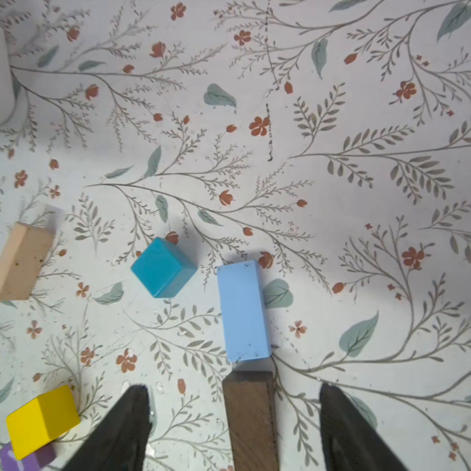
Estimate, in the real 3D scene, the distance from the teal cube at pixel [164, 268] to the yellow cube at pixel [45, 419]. I get 12.8 cm.
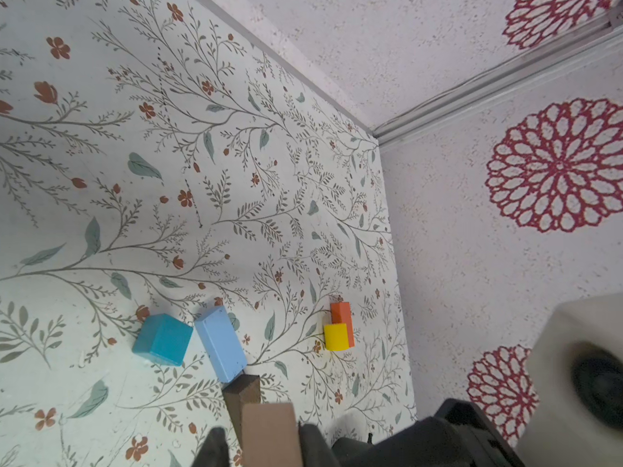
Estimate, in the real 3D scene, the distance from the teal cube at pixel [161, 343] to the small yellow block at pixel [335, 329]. I get 25.3 cm.
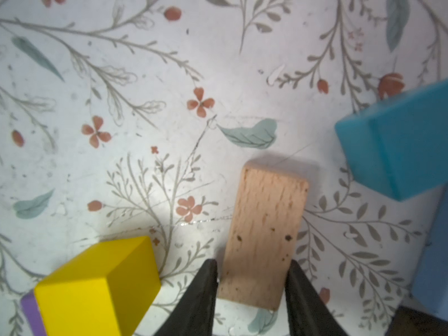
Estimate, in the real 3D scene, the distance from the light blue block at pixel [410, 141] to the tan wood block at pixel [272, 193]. I get 4.9 cm.
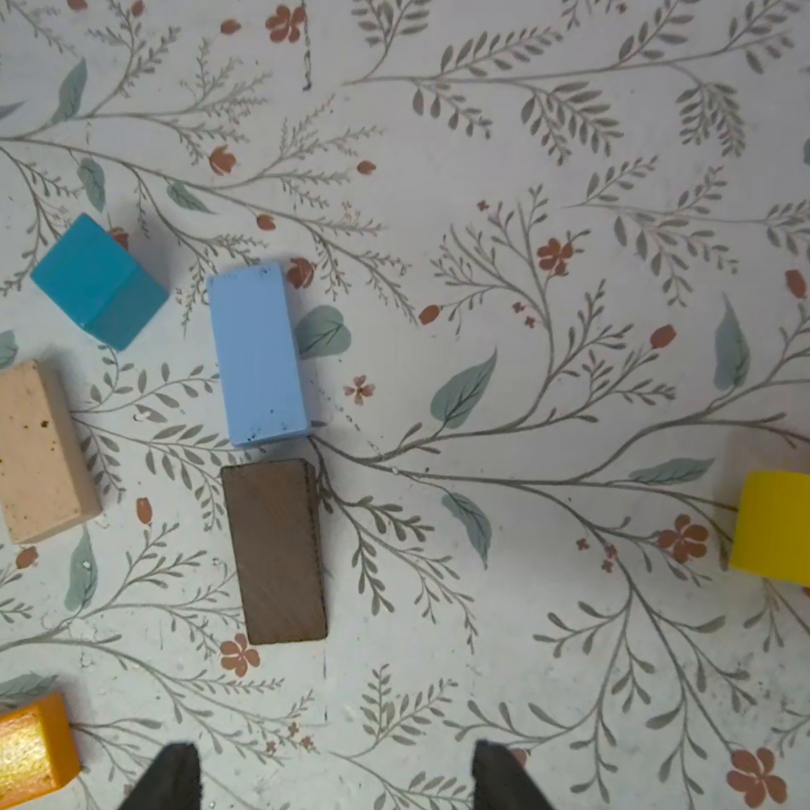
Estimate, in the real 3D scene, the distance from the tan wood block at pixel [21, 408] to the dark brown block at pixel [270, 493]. I get 10.1 cm.
